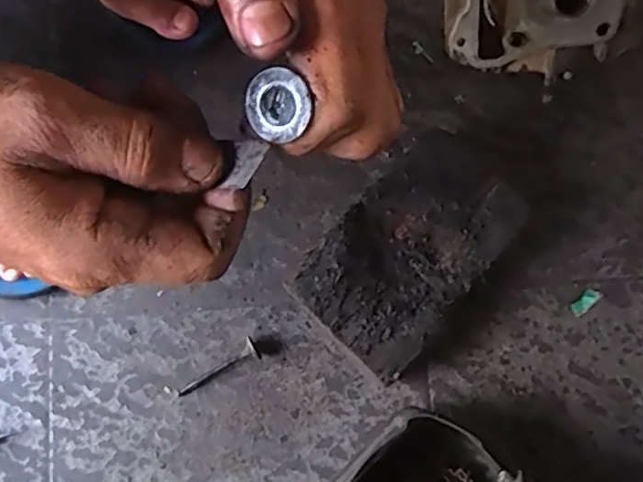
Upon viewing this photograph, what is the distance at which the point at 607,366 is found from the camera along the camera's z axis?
1.628ft

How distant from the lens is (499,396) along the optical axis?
1.603 feet

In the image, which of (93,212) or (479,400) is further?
(479,400)

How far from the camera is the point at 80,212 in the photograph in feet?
0.623

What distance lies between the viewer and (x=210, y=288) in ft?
1.624

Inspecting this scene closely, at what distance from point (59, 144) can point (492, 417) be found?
0.406 m

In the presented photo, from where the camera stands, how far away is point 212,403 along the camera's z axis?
18.80 inches

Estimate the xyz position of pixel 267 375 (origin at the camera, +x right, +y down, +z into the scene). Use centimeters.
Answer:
(-4.3, 10.7, 48.3)

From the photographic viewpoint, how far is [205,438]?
1.550ft

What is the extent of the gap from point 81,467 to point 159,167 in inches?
13.80

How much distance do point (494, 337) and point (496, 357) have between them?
0.016 metres

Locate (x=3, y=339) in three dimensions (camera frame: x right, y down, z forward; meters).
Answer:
(-0.255, 0.079, 0.478)

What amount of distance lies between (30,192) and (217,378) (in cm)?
32.3

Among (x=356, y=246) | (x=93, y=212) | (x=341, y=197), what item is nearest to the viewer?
(x=93, y=212)

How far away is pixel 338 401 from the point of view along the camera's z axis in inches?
18.98

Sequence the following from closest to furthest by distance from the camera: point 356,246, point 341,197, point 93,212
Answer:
point 93,212
point 356,246
point 341,197

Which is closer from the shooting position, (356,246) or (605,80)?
(356,246)

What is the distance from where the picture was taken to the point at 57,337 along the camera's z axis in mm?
479

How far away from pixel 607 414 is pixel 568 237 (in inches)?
5.60

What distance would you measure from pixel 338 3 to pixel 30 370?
1.315 ft

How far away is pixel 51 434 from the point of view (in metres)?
0.466

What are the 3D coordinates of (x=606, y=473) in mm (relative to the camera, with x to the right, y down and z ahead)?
(219, 179, 483)
